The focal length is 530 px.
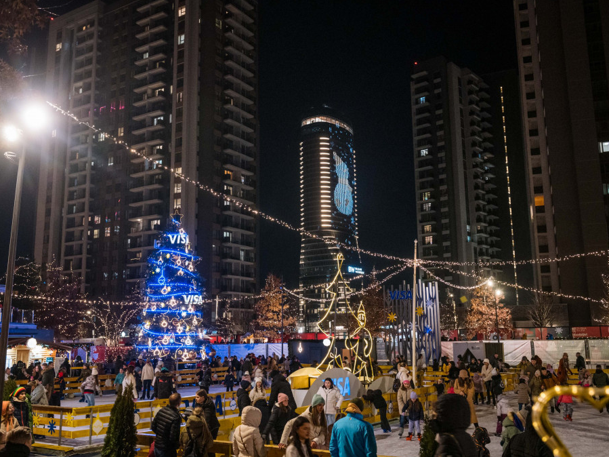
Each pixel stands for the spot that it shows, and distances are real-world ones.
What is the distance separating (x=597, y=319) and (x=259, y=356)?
39.2 metres

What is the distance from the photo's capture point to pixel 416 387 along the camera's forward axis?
61.5ft

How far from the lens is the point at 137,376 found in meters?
23.6

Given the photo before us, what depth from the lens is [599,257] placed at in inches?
2240

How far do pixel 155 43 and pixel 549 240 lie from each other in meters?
60.6

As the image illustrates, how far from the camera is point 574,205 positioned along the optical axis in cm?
6186

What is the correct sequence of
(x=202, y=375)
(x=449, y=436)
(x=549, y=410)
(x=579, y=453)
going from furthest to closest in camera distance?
(x=202, y=375)
(x=549, y=410)
(x=579, y=453)
(x=449, y=436)

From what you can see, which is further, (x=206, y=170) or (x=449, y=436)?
(x=206, y=170)

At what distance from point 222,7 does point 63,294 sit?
154 feet

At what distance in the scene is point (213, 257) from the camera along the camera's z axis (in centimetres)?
7218

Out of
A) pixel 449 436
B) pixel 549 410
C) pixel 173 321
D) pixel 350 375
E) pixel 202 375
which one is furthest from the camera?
pixel 173 321

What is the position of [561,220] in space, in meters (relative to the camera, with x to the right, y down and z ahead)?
(29.68, -0.98, 62.05)

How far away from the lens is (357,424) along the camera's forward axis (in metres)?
6.06

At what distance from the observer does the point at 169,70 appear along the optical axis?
7834 centimetres

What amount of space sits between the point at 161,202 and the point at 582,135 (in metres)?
54.0

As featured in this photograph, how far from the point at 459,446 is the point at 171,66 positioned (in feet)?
265

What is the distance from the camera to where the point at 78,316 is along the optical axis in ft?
209

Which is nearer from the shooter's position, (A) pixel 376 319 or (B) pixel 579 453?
(B) pixel 579 453

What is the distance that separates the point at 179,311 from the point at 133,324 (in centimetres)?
3640

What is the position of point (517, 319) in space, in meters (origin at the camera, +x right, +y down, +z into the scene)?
(28.30, 12.00, 71.08)

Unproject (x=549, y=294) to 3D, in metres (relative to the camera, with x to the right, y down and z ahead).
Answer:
(28.67, 7.75, 62.90)

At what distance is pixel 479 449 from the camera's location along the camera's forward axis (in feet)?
26.1

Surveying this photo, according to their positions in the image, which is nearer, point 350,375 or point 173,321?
point 350,375
